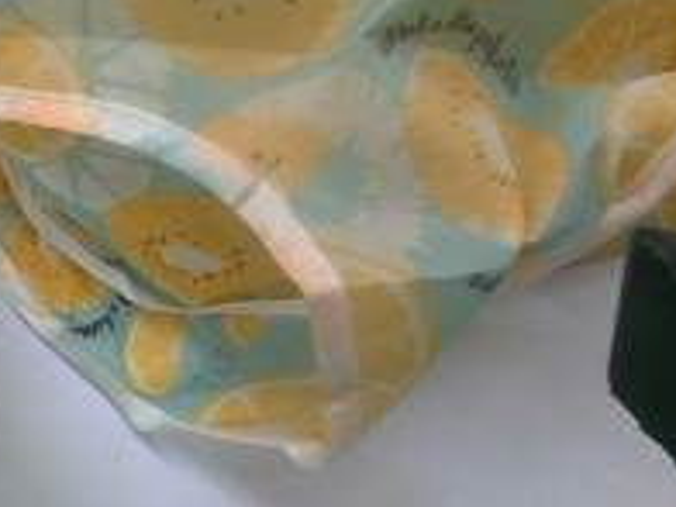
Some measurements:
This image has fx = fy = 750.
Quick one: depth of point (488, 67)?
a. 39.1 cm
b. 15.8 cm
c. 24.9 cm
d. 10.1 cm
b.

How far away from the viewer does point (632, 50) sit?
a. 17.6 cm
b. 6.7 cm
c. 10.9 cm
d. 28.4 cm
a.

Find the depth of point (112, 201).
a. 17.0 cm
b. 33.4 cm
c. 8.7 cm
a.

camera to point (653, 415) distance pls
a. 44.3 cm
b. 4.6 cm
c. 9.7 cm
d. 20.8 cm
c.

